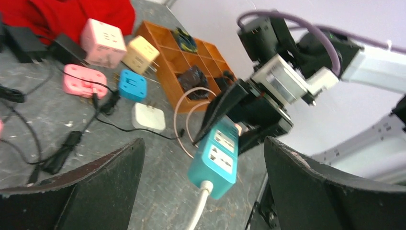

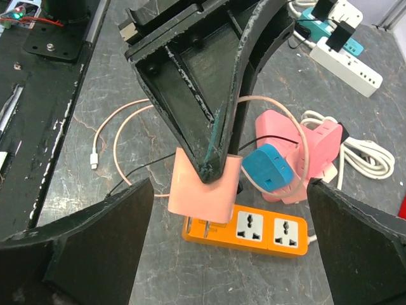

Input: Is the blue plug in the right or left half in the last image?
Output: Right
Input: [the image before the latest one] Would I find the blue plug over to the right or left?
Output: Left
